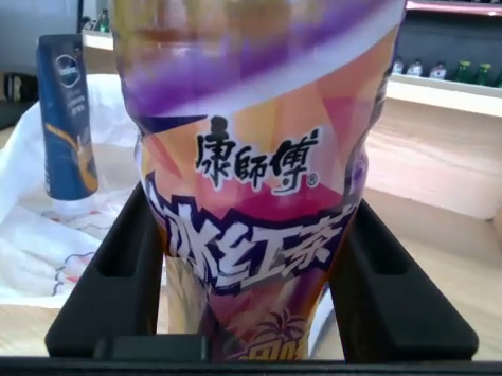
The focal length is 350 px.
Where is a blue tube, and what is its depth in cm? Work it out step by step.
Location: (72, 184)
Edges: (61, 35), (73, 200)
Span in the image = √((73 - 61)² + (200 - 35)²) = 165 px
True span ≈ 18.1 cm
Distance = focal length × true span / span in the image = 350 × 18.1 / 165 = 38.4 cm
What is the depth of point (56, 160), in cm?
39.3
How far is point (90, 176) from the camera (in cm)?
42.3
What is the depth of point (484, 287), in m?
0.365
